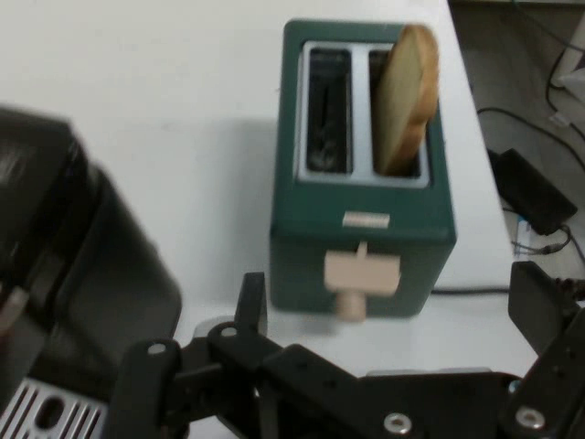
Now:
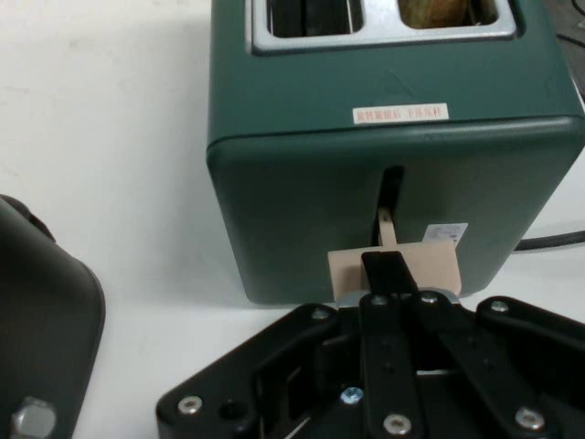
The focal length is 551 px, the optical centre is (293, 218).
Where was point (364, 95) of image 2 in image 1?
[349, 210]
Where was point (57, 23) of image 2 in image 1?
[155, 110]
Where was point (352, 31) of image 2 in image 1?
[347, 172]
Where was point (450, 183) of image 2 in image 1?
[389, 256]
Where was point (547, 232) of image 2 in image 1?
[463, 287]
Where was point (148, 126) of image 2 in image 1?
[214, 189]
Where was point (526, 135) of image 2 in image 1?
[424, 239]
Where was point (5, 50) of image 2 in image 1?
[119, 125]
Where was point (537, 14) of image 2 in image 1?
[441, 176]
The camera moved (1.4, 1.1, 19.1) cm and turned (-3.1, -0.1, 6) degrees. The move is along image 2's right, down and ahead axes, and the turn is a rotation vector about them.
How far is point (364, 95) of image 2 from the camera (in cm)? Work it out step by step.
In image 1: (349, 210)
Lens distortion: small
Without the rotation = (349, 210) rotated by (3.1, 0.1, -6) degrees = (347, 174)
Shift in y = 174 − 95 = 79 px
Pixels from centre = 174 − 218 = -44 px
Depth = (focal length × move down − pixels from centre × move ahead) ÷ shift = (551 × 1.1 − (-44) × 19.1) ÷ 79 = (606.1 − (-840.4)) ÷ 79 = 1446.5 ÷ 79 = 18.3 cm
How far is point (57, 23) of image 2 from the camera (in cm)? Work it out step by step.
In image 1: (155, 110)
Lens distortion: small
Without the rotation = (155, 110) rotated by (3.1, 0.1, -6) degrees = (142, 94)
Shift in x = 142 − 57 = 85 px
Pixels from centre = 142 − 293 = -151 px
Depth = (focal length × move right − pixels from centre × move ahead) ÷ shift = (551 × 1.4 − (-151) × 19.1) ÷ 85 = (771.4 − (-2884.1)) ÷ 85 = 3655.5 ÷ 85 = 43.0 cm
